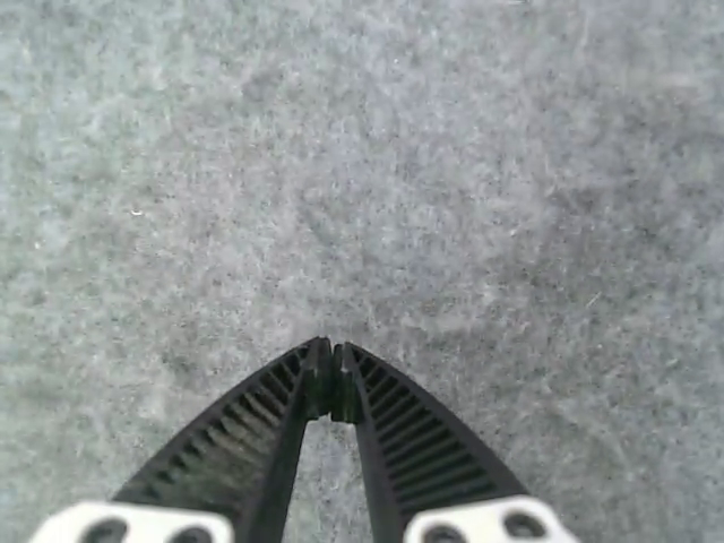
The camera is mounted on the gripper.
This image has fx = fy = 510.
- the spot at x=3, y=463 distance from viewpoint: 5.2 in
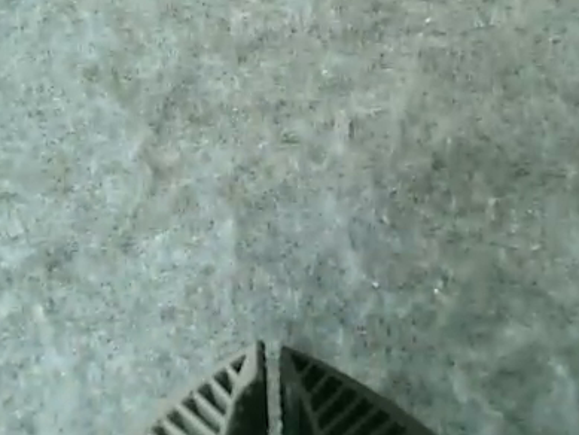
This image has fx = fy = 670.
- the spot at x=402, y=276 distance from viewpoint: 6.0 in
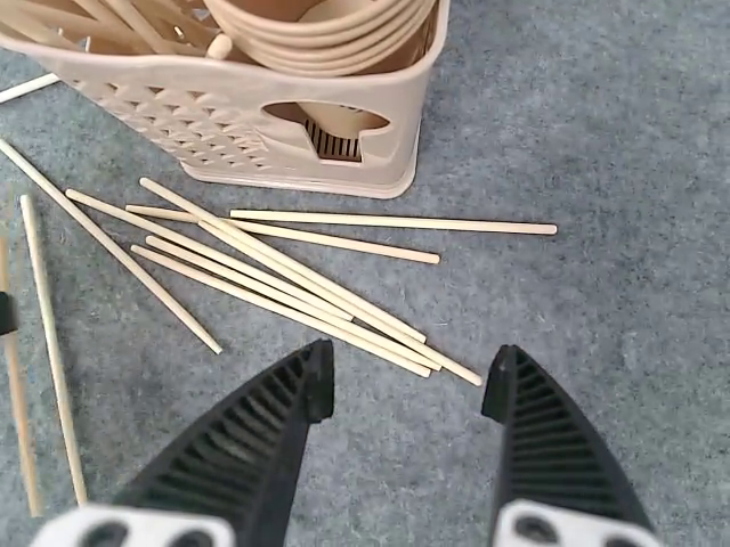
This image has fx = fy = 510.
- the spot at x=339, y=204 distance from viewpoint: 12.4 in
